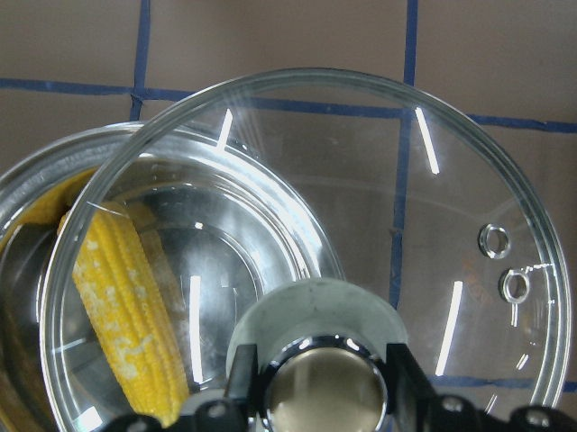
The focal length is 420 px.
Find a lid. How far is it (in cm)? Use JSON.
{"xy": [434, 220], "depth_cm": 37.2}
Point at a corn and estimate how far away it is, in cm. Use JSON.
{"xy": [113, 278], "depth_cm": 26.9}
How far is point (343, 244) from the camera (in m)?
0.374
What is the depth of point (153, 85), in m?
0.368
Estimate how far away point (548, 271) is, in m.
0.192
